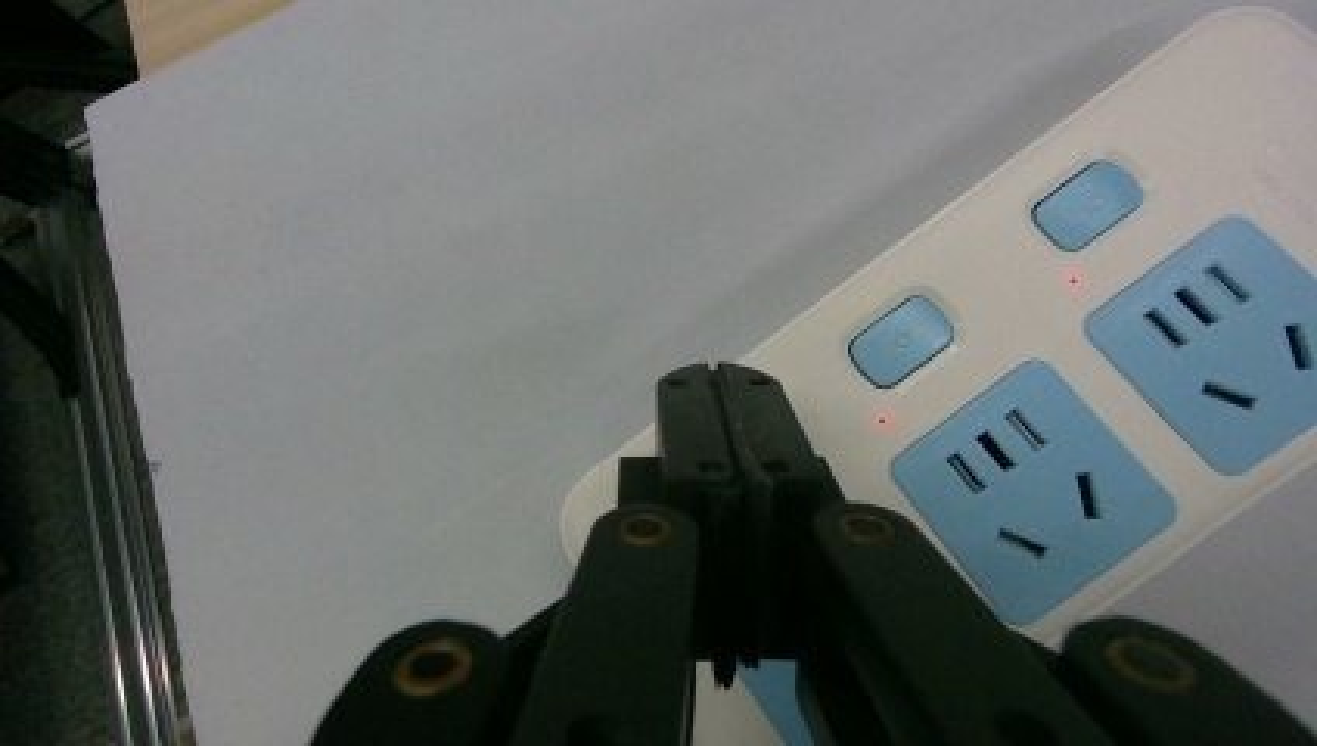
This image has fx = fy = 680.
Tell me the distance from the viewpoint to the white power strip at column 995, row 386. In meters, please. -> About 0.119 meters.
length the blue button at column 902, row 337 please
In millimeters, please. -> It comes to about 19 millimeters.
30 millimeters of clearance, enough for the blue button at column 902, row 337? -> yep
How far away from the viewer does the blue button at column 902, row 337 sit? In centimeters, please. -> 12.4 centimeters, roughly.
